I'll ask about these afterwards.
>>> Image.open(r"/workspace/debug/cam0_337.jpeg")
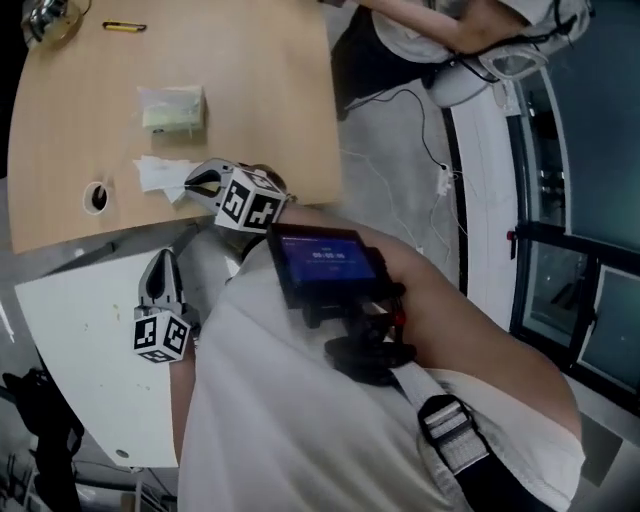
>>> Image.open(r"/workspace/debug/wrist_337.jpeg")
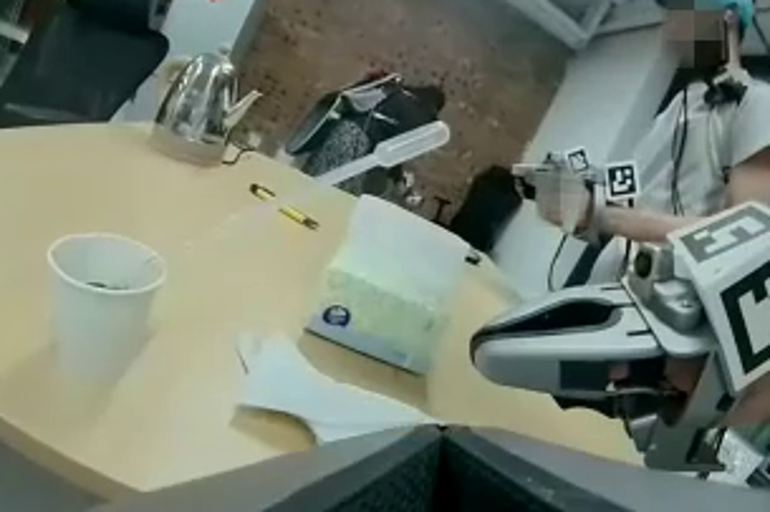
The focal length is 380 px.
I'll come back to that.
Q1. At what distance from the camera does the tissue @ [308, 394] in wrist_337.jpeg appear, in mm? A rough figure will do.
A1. About 276 mm.

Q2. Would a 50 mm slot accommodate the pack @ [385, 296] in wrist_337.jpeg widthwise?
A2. No.

